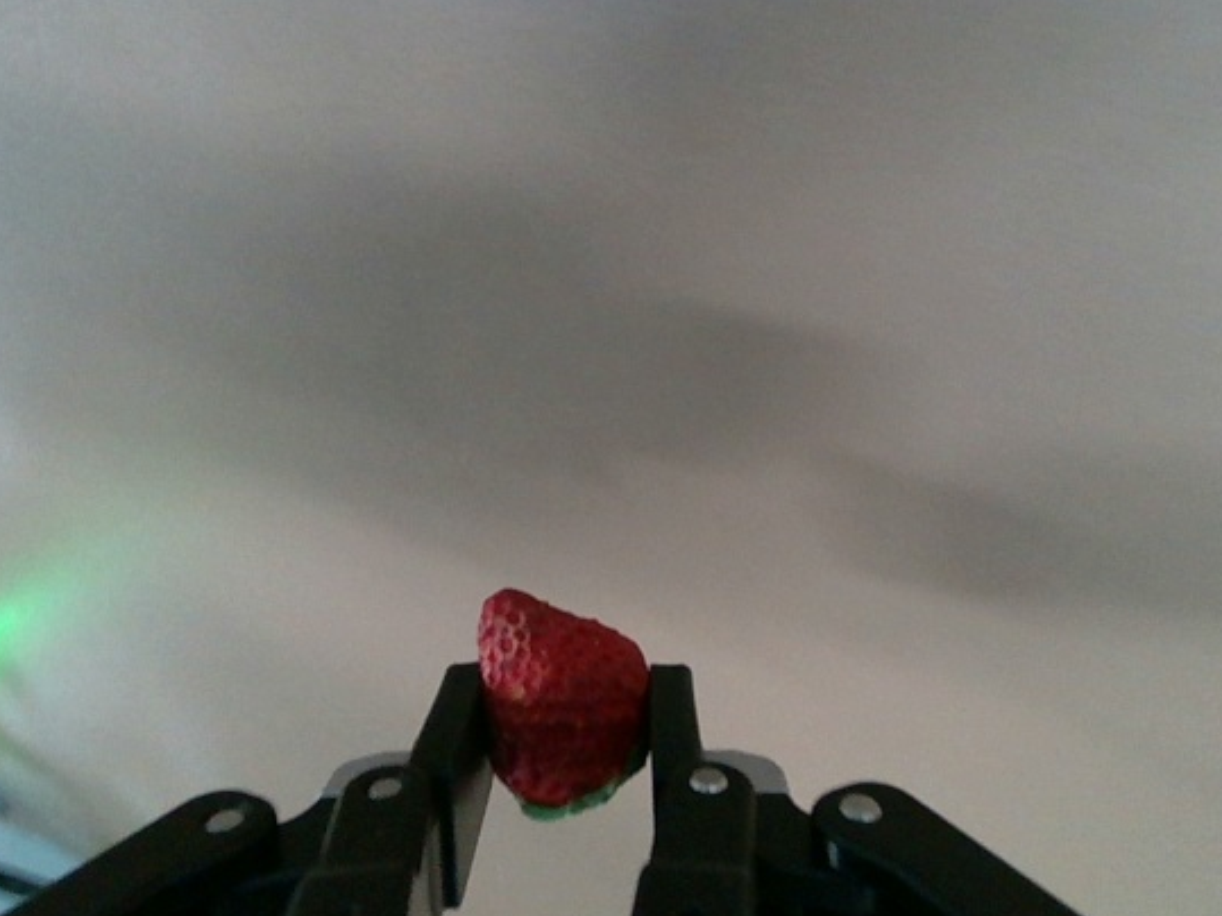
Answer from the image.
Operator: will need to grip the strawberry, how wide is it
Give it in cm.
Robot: 2.6
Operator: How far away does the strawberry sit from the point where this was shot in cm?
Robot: 14.2
